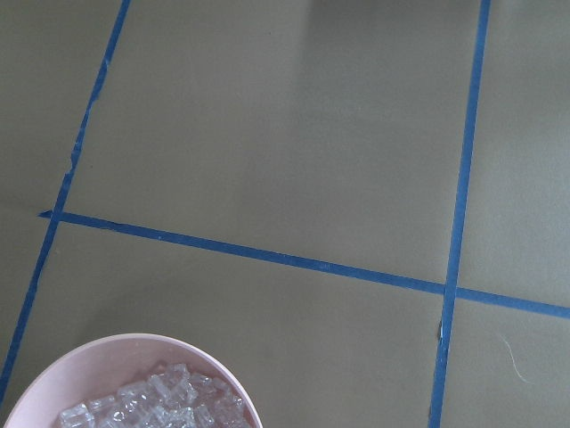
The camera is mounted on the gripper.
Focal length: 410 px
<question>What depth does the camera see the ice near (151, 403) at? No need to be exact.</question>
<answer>34 centimeters</answer>
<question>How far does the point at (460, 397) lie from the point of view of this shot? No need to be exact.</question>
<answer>37 centimeters</answer>
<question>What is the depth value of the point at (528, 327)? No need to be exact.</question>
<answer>38 centimeters</answer>
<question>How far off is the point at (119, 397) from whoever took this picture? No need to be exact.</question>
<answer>36 centimeters</answer>
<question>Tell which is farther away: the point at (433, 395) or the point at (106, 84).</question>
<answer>the point at (106, 84)</answer>
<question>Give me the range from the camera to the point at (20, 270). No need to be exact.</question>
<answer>42 centimeters</answer>
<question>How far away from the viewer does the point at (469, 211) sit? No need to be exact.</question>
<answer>41 centimeters</answer>
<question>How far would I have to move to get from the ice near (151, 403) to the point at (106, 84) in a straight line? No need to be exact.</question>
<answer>33 centimeters</answer>
